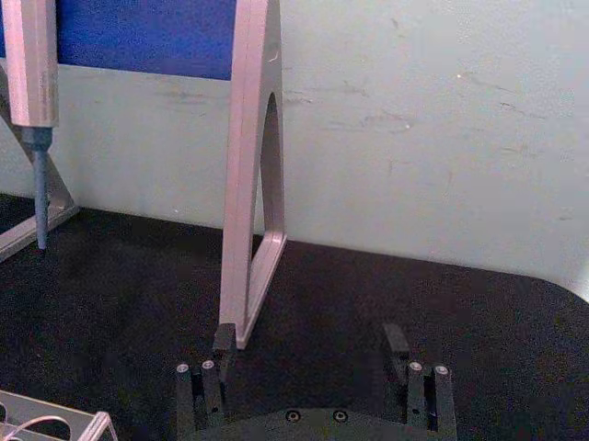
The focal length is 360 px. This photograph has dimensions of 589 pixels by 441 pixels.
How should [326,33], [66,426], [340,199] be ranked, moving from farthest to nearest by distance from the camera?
1. [340,199]
2. [326,33]
3. [66,426]

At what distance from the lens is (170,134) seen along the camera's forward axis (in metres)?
0.421

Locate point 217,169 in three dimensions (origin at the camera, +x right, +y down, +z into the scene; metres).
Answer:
(-0.089, -0.061, 0.432)

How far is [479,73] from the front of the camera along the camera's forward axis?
333mm

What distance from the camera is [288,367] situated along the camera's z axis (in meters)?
0.289

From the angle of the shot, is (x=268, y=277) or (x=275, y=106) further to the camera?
(x=268, y=277)

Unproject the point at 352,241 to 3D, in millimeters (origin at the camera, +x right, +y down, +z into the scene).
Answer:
(72, 25, 439)

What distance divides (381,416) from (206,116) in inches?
13.21

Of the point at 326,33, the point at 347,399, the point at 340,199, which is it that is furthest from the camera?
the point at 340,199

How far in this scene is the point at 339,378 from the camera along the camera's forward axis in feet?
0.932

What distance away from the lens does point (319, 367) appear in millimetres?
291

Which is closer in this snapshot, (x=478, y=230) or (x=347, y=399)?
(x=347, y=399)

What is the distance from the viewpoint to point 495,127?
353mm

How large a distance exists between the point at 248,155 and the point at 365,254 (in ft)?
0.737

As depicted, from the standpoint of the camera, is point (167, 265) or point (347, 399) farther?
point (167, 265)

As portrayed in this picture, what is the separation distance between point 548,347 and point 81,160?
21.72 inches

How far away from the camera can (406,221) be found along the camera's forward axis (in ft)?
1.364

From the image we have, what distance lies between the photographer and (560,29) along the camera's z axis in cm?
30.9

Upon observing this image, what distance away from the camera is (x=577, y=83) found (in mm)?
326

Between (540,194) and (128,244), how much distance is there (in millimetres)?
457

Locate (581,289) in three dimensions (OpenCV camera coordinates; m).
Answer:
(0.337, 0.081, 0.418)

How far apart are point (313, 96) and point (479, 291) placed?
270mm

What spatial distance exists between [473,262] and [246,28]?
1.163ft
